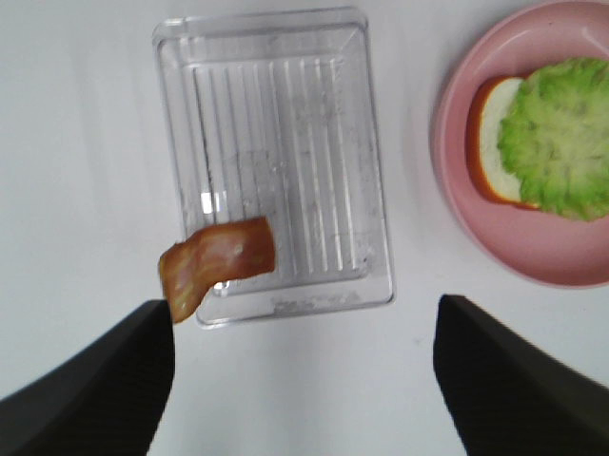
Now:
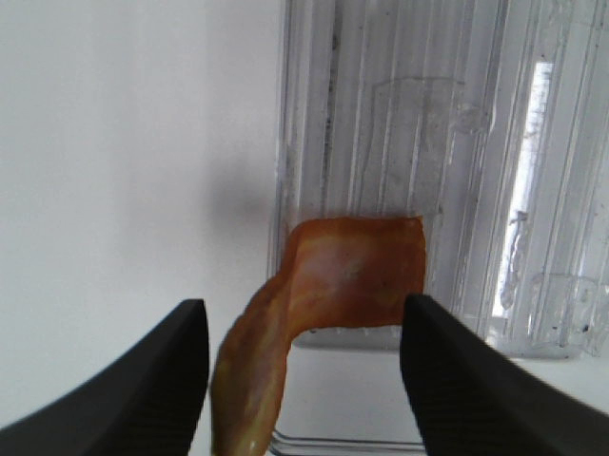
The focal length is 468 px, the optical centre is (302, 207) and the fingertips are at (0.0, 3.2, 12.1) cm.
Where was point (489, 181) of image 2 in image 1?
[294, 193]
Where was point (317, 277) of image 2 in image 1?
[218, 255]
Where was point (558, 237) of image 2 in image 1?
[336, 215]
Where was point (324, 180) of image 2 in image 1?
[213, 208]
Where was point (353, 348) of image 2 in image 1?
[247, 292]
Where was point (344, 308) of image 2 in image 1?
[237, 269]
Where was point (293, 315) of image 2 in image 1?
[207, 274]
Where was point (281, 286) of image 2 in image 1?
[189, 245]
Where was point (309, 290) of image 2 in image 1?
[215, 262]
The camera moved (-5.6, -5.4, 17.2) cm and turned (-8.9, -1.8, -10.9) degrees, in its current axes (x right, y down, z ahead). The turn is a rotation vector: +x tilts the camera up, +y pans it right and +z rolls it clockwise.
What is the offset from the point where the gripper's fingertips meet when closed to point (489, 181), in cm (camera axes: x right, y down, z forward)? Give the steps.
In image 1: (294, 193)
Lens distortion: small
Without the rotation = (294, 193) rotated by (8.9, 1.8, 10.9) degrees = (318, 120)
Parallax in x = 318 - 489 = -171 px
Pixels from centre = 318 - 302 = 16 px
Depth = (focal length · move right - pixels from centre · move ahead) / parallax = (468 · (-5.6) - 16 · 17.2) / (-171) = (-2620.8 - 275.2) / (-171) = -2896 / (-171) = 16.9 cm
Right of the camera = (x - centre x) · depth / focal length = (489 - 302) · 16.9 / 468 = 6.8 cm
Down from the camera = (y - centre y) · depth / focal length = (181 - 207) · 16.9 / 468 = -0.9 cm
From the fingertips = (right, down, depth) - fingertips = (6.8, -0.9, 16.9) - (0.0, 3.2, 12.1) = (6.8, -4.1, 4.8) cm
Would closing now pinch that exact spot? no
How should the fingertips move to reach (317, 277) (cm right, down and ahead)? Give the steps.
In image 1: (218, 255)
Lens distortion: small
Without the rotation = (218, 255) rotated by (8.9, 1.8, 10.9) degrees = (233, 167)
Parallax in y = 167 - 277 = -110 px
Pixels from centre = 167 - 207 = -40 px
Depth = (focal length · move down - pixels from centre · move ahead) / parallax = (468 · (-5.4) - (-40) · 17.2) / (-110) = (-2527.2 - (-688)) / (-110) = -1839.2 / (-110) = 16.7 cm
Right of the camera = (x - centre x) · depth / focal length = (317 - 302) · 16.7 / 468 = 0.5 cm
Down from the camera = (y - centre y) · depth / focal length = (277 - 207) · 16.7 / 468 = 2.5 cm
From the fingertips = (right, down, depth) - fingertips = (0.5, 2.5, 16.7) - (0.0, 3.2, 12.1) = (0.5, -0.7, 4.6) cm
Would closing now pinch that exact spot? no
